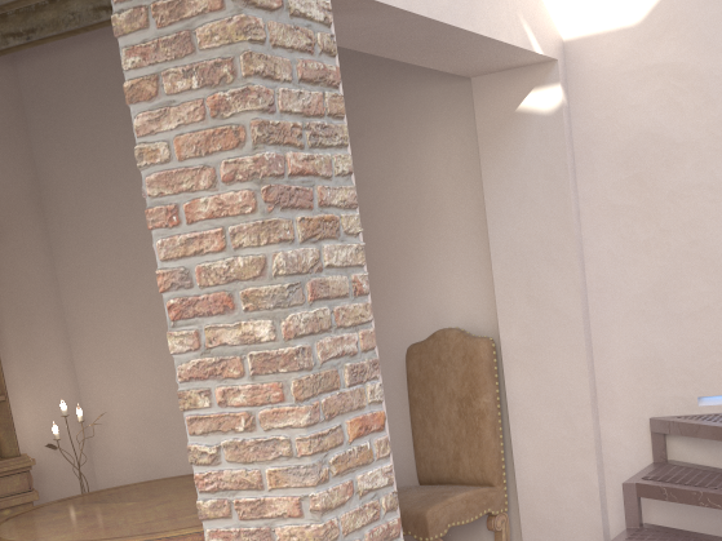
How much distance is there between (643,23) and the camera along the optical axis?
16.1 ft

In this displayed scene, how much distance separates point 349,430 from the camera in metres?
3.19

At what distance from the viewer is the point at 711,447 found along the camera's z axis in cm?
480

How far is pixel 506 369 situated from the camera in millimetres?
5147

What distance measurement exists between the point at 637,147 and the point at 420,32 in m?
1.21

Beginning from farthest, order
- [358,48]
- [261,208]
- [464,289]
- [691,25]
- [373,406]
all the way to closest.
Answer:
[464,289] > [691,25] > [358,48] > [373,406] > [261,208]

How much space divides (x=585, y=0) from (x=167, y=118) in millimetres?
2419

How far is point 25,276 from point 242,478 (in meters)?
3.50

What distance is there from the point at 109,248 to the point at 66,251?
0.94 feet

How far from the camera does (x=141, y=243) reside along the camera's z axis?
6.20 metres

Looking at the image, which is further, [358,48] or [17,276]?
[17,276]

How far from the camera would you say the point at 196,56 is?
3117 mm

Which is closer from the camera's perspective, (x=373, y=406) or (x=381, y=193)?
(x=373, y=406)

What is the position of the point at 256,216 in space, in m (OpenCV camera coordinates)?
(-0.26, -0.13, 3.06)

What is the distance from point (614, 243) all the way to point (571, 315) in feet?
1.12

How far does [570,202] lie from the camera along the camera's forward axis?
498cm

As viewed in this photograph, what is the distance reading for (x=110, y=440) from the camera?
6397mm

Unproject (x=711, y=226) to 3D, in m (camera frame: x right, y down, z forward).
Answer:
(1.40, -0.18, 4.79)

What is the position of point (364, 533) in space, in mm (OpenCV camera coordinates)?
(5, 718, 3199)

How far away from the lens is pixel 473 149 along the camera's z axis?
5286mm

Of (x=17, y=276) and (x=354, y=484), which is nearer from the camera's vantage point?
(x=354, y=484)

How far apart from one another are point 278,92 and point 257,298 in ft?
1.66

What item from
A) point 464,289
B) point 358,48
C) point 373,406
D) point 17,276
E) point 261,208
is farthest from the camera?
point 17,276
